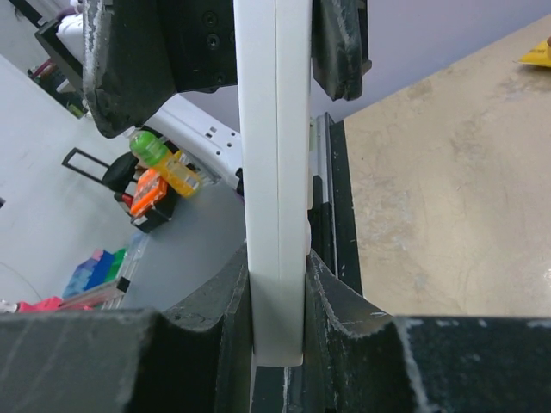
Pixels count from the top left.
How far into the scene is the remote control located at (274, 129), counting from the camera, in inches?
About 3.7 in from the camera.

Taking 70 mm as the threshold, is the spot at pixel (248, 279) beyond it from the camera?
yes

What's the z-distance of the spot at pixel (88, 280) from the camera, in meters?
Around 2.021 m.

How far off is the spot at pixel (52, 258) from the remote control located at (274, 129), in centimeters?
The distance is about 246.2 cm.

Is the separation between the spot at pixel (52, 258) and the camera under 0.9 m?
no

